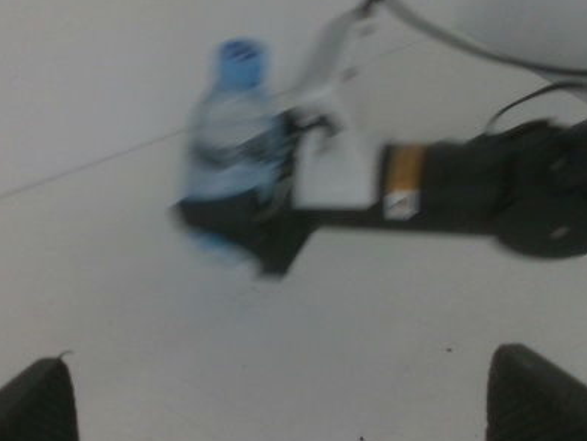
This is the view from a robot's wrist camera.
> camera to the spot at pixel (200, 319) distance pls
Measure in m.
0.519 meters
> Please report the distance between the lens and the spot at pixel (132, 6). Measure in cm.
58.5 centimeters
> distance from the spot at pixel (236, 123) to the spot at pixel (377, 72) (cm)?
39.6 centimeters
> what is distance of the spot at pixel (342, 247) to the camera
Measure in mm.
578 millimeters
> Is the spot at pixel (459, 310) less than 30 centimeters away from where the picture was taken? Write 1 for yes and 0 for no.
0
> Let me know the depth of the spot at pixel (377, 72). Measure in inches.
30.8 inches
